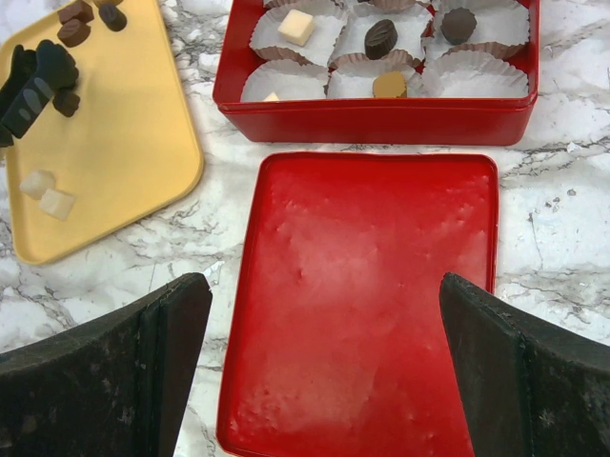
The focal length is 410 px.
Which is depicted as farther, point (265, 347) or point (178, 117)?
point (178, 117)

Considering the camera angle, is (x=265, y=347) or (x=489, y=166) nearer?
(x=489, y=166)

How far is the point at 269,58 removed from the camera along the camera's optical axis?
1.286 ft

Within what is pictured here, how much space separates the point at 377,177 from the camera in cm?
34.5

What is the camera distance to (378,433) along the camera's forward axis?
0.969 feet

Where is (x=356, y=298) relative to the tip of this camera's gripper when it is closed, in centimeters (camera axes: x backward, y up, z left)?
(-17.6, -3.6, -3.5)

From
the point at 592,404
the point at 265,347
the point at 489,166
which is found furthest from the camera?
the point at 265,347

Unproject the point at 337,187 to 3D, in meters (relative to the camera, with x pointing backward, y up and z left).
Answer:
(-0.354, 0.036, -0.029)

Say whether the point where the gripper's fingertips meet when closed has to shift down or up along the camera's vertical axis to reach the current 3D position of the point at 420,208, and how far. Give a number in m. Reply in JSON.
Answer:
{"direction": "up", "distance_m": 0.036}

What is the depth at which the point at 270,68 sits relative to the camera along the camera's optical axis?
39.4cm

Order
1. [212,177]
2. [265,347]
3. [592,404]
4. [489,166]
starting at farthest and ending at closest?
[212,177], [265,347], [489,166], [592,404]

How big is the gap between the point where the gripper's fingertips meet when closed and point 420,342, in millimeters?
184

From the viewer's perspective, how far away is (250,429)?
1.071 feet

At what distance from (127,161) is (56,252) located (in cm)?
11.6

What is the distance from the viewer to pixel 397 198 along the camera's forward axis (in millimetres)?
335

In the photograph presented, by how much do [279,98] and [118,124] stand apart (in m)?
0.186

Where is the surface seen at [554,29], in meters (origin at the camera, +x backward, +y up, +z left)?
(-0.330, 0.168, -0.210)

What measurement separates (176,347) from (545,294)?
26.5 cm

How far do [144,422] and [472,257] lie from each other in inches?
10.33

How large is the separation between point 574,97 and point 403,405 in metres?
0.274

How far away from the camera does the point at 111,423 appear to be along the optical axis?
0.090 m

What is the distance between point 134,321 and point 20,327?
415 millimetres

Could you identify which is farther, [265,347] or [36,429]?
[265,347]

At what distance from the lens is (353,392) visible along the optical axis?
308mm

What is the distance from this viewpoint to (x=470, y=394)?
0.111 meters

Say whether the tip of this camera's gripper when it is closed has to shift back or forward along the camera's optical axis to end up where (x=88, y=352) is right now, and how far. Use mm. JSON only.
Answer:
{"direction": "back", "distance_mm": 66}

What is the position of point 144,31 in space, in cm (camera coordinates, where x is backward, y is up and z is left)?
(-47.9, 22.2, 18.0)
